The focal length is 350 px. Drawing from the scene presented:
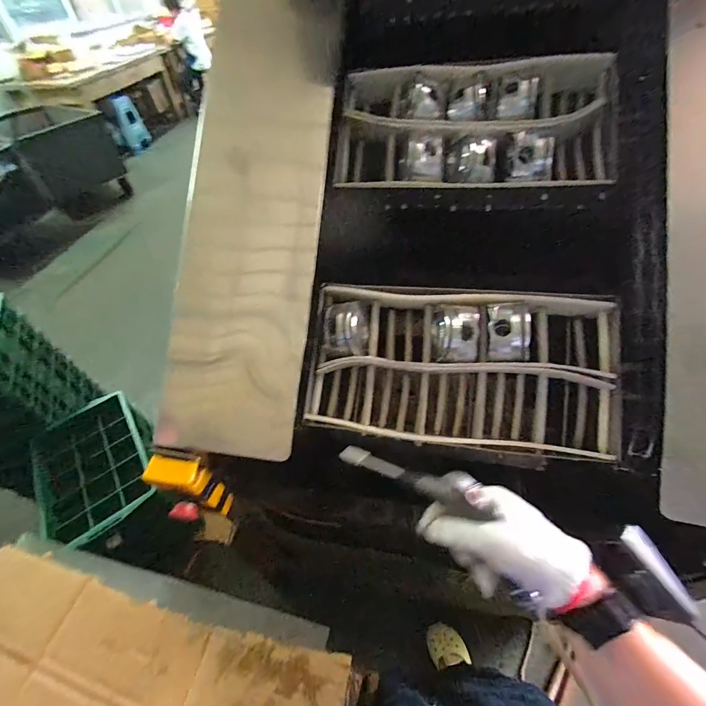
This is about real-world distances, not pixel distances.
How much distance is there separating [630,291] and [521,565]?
42.6cm

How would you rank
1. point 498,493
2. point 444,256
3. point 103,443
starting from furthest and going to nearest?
1. point 103,443
2. point 444,256
3. point 498,493

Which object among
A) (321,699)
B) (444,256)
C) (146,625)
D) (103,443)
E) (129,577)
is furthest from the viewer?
(103,443)

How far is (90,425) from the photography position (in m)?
1.28

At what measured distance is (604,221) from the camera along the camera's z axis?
53.3 centimetres

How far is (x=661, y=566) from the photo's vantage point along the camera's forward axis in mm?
295

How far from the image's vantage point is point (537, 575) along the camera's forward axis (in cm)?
29.8

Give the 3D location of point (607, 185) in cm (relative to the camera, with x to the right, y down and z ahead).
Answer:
(37.9, -24.9, 52.4)

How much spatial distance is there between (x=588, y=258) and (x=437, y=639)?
1.14 m

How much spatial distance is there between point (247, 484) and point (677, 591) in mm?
604

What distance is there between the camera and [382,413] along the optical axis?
559 mm

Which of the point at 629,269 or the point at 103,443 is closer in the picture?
the point at 629,269

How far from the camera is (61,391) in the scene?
142.1 cm

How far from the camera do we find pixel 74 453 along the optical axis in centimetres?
124.3

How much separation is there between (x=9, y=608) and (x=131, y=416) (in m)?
0.85

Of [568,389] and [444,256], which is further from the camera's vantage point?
[444,256]

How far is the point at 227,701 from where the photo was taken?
40.2 centimetres

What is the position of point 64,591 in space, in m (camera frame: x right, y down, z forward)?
(-0.462, 0.382, 0.563)

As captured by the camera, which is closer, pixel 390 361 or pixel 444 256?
pixel 390 361

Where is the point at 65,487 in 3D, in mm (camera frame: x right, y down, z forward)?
(-983, 461, 1201)

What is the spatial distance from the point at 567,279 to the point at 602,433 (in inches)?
9.74

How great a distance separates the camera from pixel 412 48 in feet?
2.26

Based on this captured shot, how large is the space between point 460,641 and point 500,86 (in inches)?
54.22
